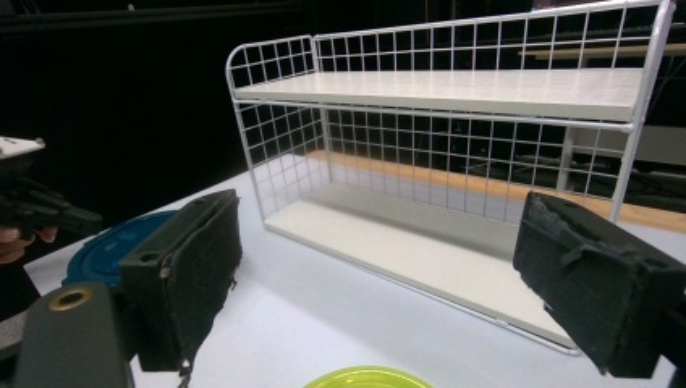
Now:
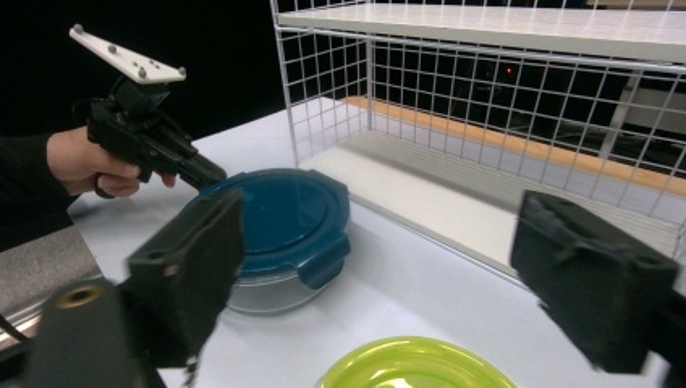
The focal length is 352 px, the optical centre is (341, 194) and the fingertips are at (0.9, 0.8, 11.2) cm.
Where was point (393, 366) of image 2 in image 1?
out of view
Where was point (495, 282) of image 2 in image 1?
[459, 316]
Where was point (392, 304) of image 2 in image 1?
[354, 341]
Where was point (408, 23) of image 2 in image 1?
[355, 93]
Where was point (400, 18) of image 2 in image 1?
[347, 88]
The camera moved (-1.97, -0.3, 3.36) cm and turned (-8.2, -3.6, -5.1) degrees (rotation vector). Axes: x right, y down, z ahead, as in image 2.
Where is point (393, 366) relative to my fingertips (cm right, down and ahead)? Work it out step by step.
In image 1: out of view, so can't triangulate
Depth by eye ≈ 18.7 cm
Right of the camera = (x - centre x) · depth / focal length = (393 - 341) · 18.7 / 352 = 2.8 cm
Down from the camera = (y - centre y) · depth / focal length = (366 - 194) · 18.7 / 352 = 9.1 cm
Offset = (right, down, depth) - fingertips = (2.8, 9.1, 18.7) - (0.9, 0.8, 11.2) = (1.9, 8.3, 7.5) cm
If I closed now, would that point be between the fingertips? no
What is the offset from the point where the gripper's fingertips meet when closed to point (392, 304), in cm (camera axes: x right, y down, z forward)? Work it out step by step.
In image 1: (354, 341)
Lens distortion: small
Without the rotation = (354, 341) rotated by (8.2, 3.6, 5.1) degrees = (365, 287)
Parallax in x = 365 - 392 = -27 px
Pixels from centre = 365 - 341 = 24 px
Depth = (focal length · move right - pixels from centre · move ahead) / parallax = (352 · (-1.97) - 24 · 3.36) / (-27) = (-693.44 - 80.64) / (-27) = -774.08 / (-27) = 28.7 cm
Right of the camera = (x - centre x) · depth / focal length = (392 - 341) · 28.7 / 352 = 4.2 cm
Down from the camera = (y - centre y) · depth / focal length = (304 - 194) · 28.7 / 352 = 9.0 cm
Offset = (right, down, depth) - fingertips = (4.2, 9.0, 28.7) - (0.9, 0.8, 11.2) = (3.3, 8.2, 17.5) cm
If I closed now, would that point be between the fingertips? no
